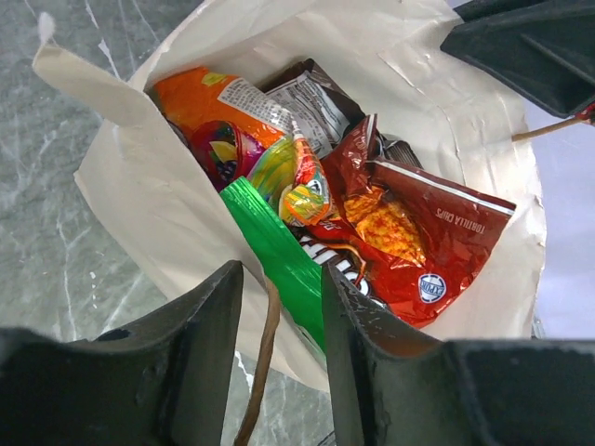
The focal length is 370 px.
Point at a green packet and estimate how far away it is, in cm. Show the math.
Position in the image: (288, 265)
Endpoints: (266, 273), (304, 251)
Span in the image = sqrt((304 - 266)**2 + (273 - 251)**2) = 44 px
True span ~ 2.0 cm
Depth = focal length * true span / span in the image = 370 * 2.0 / 44 = 16.8 cm
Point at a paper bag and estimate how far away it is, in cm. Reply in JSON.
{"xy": [143, 185], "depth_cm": 17.3}
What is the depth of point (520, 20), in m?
0.172
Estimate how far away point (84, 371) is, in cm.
4.3
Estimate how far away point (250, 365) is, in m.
0.439
